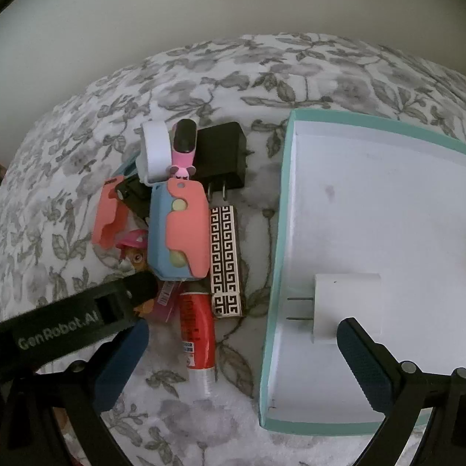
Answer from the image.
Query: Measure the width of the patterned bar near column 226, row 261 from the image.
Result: ~1.9cm
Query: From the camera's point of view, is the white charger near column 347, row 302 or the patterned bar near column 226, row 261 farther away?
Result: the patterned bar
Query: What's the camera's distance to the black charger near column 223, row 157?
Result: ~16.0cm
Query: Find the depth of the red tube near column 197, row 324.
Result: ~13.9cm
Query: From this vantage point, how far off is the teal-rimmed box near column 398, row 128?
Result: ~13.9cm
